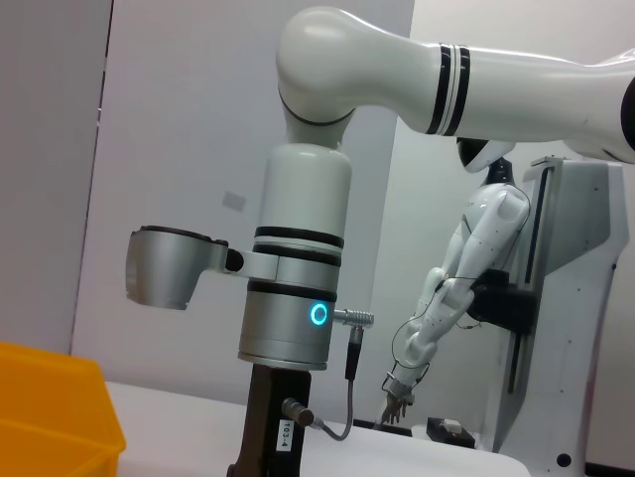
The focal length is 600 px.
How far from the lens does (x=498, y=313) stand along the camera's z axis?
6.702 feet

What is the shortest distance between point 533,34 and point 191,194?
240.9cm

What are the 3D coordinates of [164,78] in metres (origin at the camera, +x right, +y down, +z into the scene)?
(-0.197, -0.220, 0.819)

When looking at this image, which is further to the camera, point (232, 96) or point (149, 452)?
point (232, 96)

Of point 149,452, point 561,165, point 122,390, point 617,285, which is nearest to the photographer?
point 149,452

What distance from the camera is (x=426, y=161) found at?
2.665m

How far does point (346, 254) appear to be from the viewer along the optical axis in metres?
0.804

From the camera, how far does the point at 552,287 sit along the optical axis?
201.5cm

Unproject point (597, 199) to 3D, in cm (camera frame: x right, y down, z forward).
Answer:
(92.6, -13.7, 197.2)

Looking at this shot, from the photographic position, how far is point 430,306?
199.4 centimetres

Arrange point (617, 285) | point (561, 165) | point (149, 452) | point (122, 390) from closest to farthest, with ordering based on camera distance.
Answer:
point (149, 452) → point (122, 390) → point (561, 165) → point (617, 285)

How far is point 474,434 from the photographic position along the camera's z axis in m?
2.476

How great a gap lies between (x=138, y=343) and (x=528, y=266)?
156.1 centimetres

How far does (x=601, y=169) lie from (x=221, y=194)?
157.3 centimetres

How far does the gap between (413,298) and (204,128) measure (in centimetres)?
199.4

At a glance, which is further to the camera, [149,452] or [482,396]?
[482,396]

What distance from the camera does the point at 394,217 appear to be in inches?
105.28

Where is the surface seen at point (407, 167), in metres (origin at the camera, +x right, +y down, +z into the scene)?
(0.426, -0.327, 2.671)

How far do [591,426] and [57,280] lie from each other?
2.458m

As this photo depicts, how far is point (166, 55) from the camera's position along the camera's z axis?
818mm

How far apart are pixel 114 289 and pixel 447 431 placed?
1.620m

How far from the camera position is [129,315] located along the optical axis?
2.728 ft
